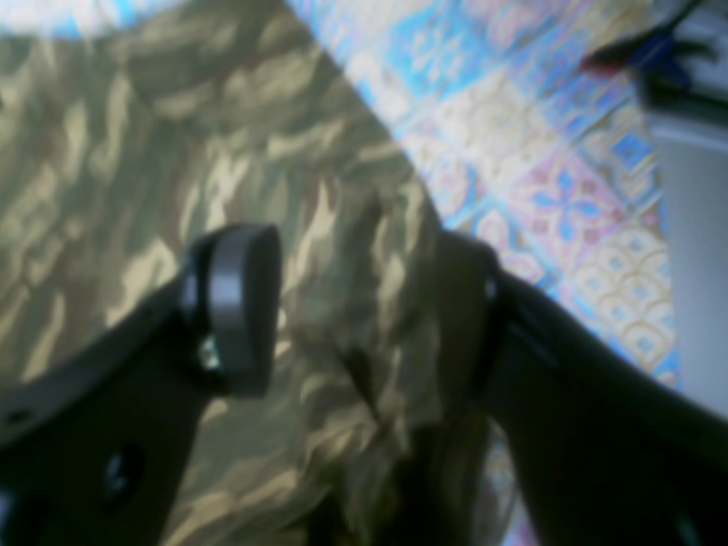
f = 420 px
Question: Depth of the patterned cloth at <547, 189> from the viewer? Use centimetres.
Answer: 33.1

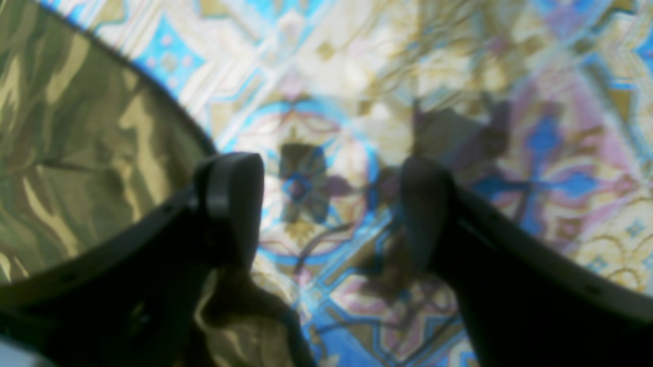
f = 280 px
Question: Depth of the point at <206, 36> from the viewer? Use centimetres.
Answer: 13.5

